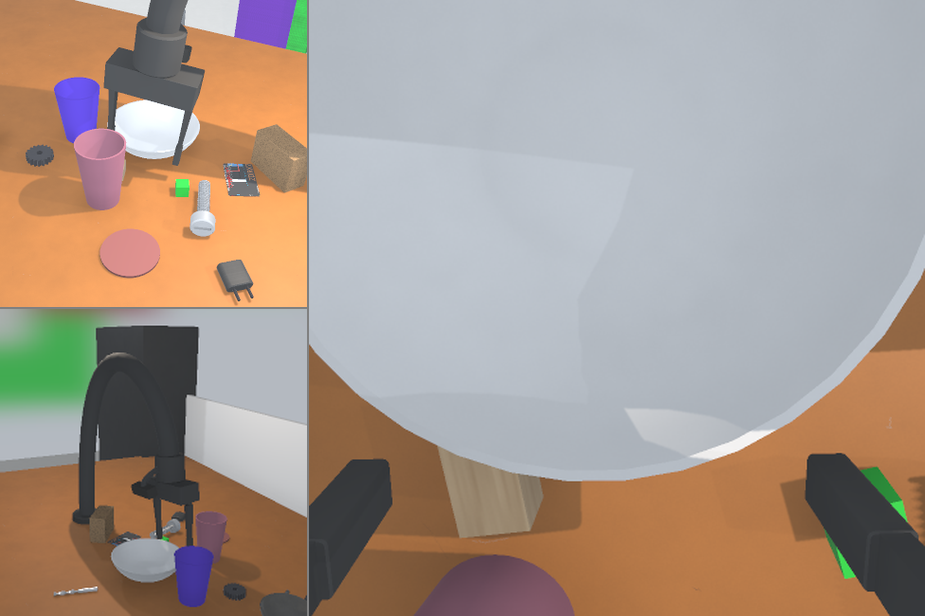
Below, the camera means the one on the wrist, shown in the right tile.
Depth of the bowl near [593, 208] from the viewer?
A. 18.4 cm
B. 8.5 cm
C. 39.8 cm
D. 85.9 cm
A.

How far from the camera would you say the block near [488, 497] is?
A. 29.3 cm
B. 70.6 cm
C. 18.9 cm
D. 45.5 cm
C.

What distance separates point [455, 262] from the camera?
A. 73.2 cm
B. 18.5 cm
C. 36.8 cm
B.

